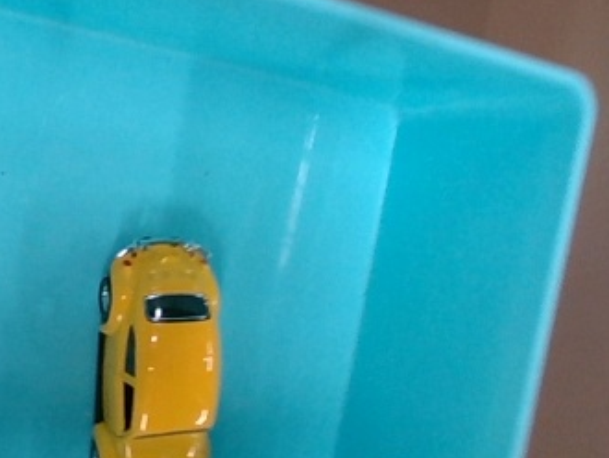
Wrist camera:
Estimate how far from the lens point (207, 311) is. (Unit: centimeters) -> 24.9 centimeters
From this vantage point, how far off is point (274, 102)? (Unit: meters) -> 0.288 meters
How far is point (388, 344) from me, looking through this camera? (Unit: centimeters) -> 31.5 centimeters
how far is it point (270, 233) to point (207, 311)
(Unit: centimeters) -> 5.8 centimeters
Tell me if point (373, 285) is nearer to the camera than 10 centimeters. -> no
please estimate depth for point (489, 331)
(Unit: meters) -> 0.277 meters
